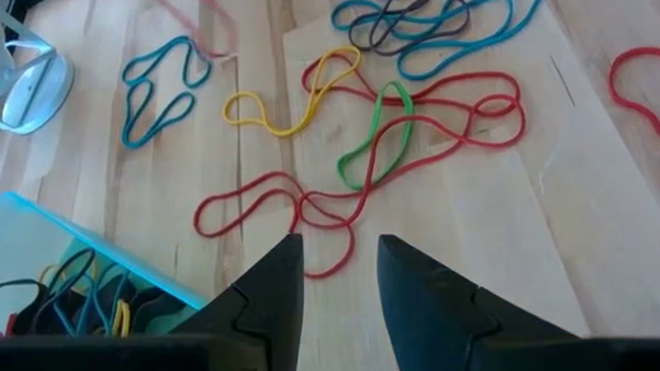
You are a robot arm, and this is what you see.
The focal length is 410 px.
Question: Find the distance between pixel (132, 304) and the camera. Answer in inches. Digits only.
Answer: 10.1

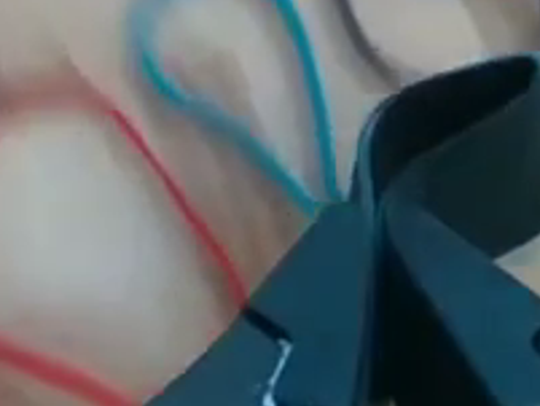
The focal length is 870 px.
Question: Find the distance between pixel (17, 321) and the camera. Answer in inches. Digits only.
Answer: 6.0

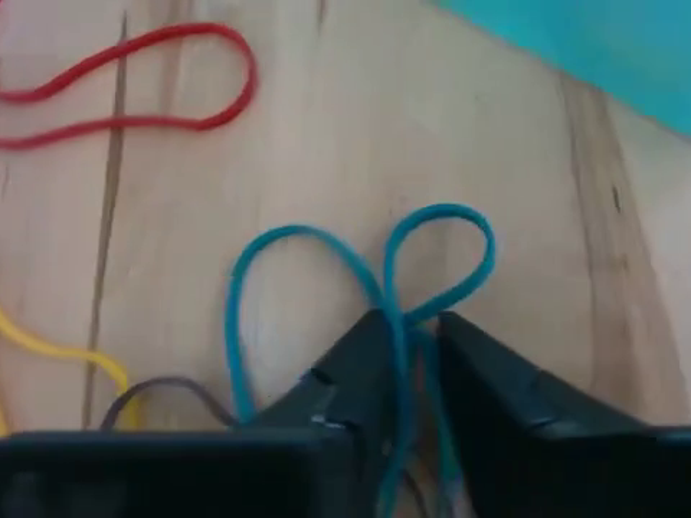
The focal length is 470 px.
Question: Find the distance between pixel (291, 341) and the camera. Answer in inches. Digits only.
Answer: 4.3

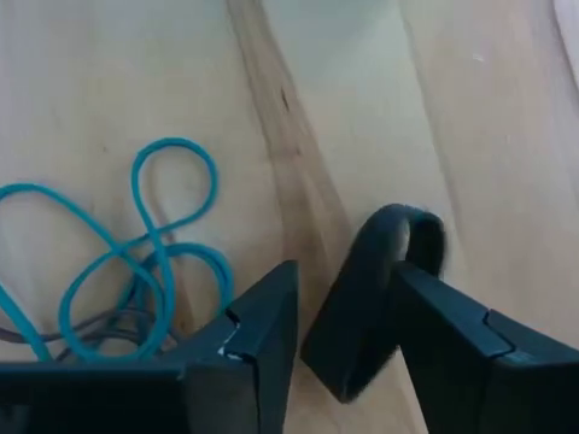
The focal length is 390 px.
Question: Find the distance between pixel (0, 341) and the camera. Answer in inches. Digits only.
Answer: 4.7

